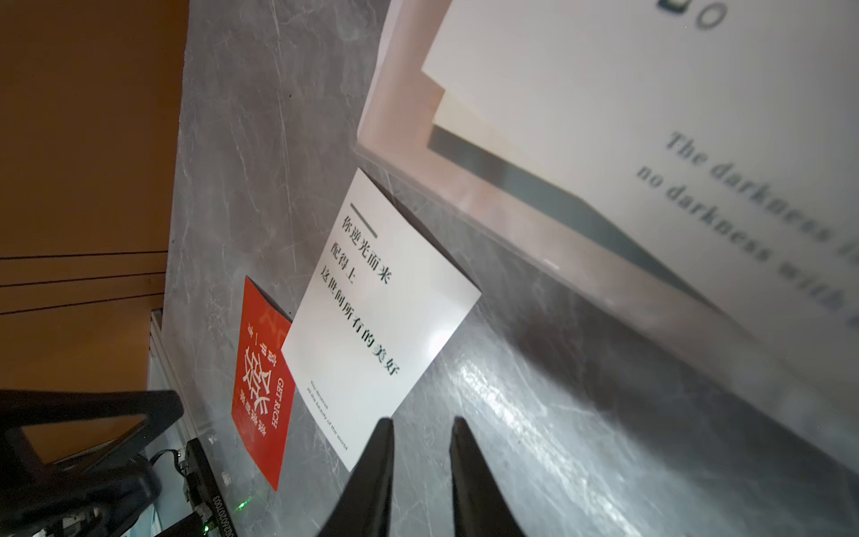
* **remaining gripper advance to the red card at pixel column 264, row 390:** 11 centimeters
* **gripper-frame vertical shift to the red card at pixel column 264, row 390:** Down by 11 centimeters
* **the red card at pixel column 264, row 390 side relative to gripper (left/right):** Left
